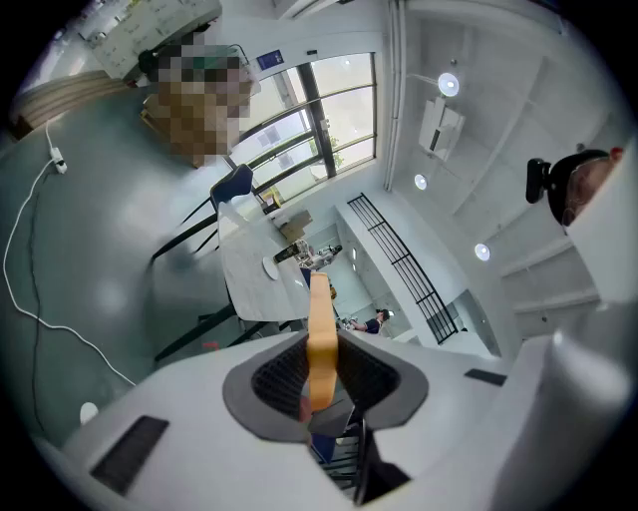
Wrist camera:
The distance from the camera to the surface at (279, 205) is 4.40 meters.
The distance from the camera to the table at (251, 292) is 0.58 meters.
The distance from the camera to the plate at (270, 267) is 0.88 meters.
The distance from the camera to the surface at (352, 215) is 5.40 meters.
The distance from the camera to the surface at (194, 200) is 1.49 meters.
